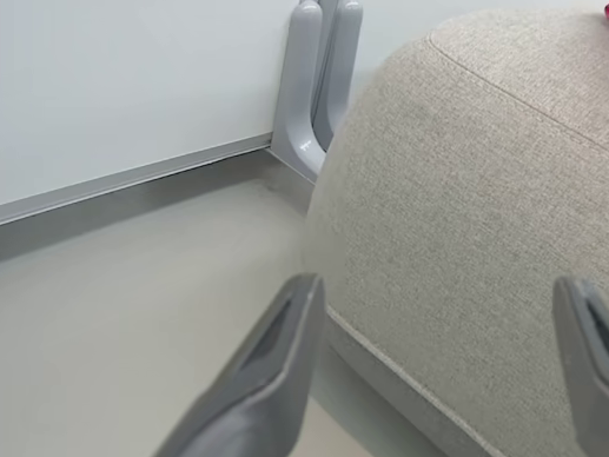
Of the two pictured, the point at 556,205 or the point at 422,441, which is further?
the point at 422,441

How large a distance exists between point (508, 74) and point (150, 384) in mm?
378

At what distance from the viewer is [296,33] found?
63.8 centimetres

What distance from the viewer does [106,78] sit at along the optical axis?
1.735ft

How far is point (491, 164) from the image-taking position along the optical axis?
32.6 cm

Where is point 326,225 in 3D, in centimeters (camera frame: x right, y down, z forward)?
(1.8, -0.2, 43.6)

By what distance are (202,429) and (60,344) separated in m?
0.49

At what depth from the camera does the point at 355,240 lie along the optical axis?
1.352 feet

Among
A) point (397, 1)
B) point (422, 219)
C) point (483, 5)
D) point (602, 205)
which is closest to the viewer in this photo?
point (602, 205)

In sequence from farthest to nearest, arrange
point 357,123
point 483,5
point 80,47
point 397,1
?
1. point 483,5
2. point 397,1
3. point 80,47
4. point 357,123

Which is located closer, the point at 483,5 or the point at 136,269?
the point at 136,269

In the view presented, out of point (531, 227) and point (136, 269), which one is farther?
point (136, 269)

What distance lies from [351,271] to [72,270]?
0.994 feet

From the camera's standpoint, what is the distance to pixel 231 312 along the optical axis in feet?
1.92

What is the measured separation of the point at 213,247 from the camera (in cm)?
65.3

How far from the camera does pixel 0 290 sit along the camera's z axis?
0.56 meters

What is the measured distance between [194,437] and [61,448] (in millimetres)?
436

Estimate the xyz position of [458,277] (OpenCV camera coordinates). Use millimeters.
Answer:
(96, 30, 350)

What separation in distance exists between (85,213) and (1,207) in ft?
0.42

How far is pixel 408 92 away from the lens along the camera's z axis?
1.212ft

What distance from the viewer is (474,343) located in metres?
0.35

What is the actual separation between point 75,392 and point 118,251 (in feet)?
0.55

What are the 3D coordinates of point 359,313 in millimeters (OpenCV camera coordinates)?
(42, 64, 429)
